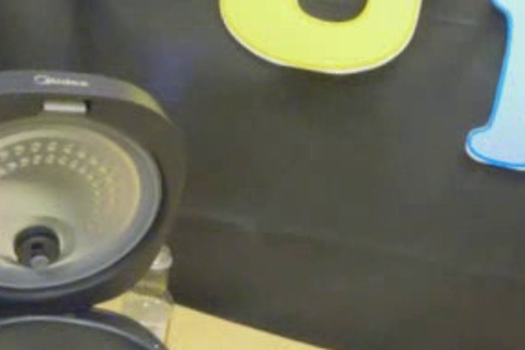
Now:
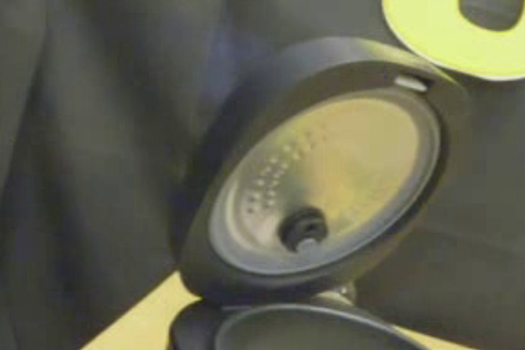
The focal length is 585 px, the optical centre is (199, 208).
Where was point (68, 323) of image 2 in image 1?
out of view
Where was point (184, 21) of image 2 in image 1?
[39, 45]
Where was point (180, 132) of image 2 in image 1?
hidden
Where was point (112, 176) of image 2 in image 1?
out of view
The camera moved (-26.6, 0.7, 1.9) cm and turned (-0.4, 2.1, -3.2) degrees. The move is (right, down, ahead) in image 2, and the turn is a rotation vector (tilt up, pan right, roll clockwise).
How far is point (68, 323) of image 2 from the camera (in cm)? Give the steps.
In image 1: out of view, so can't triangulate
Estimated depth ≈ 111.9 cm
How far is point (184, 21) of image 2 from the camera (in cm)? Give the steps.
In image 1: (39, 45)
Lens distortion: too large to triangulate
Estimated depth ≈ 91.5 cm
